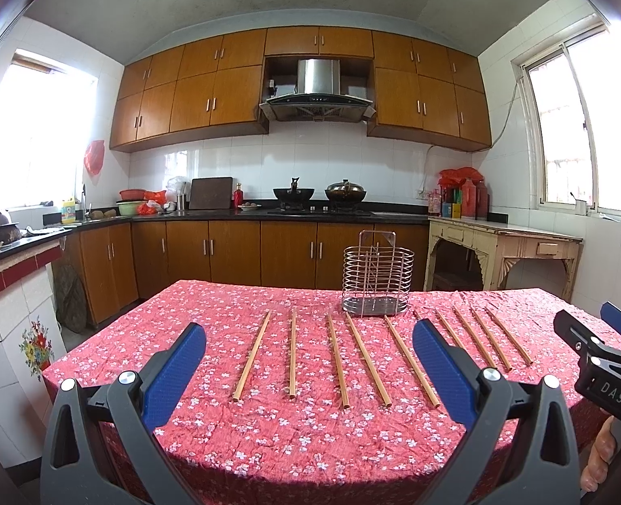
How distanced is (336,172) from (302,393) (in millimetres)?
2008

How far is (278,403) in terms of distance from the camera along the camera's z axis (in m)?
0.25

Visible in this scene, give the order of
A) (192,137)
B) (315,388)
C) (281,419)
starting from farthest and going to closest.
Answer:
1. (192,137)
2. (315,388)
3. (281,419)

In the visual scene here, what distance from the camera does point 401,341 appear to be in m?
0.38

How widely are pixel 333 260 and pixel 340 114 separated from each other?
1179 mm

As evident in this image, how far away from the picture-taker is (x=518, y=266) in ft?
4.67

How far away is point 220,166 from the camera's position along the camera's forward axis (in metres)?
2.08

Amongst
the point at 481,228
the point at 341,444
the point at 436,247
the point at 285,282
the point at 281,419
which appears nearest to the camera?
the point at 341,444

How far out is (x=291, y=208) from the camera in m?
1.84

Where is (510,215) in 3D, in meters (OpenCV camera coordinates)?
(1.590, -0.290, 1.505)

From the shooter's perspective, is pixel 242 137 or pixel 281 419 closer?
pixel 281 419

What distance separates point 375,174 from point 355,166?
7.41 inches

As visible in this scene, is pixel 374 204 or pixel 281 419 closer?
pixel 281 419

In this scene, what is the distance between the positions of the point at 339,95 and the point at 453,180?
118.9 centimetres

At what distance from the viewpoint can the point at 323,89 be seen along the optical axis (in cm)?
164.6

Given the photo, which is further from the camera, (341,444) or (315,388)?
(315,388)

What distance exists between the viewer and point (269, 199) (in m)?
2.12

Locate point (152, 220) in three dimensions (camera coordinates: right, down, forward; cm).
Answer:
(-120.1, -24.1, 161.8)

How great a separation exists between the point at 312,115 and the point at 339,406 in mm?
2029

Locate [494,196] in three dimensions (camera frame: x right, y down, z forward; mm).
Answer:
(1596, -485, 1700)

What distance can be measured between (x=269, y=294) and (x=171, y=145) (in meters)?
2.26

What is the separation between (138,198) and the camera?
1.87 m

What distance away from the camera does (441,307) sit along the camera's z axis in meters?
0.52
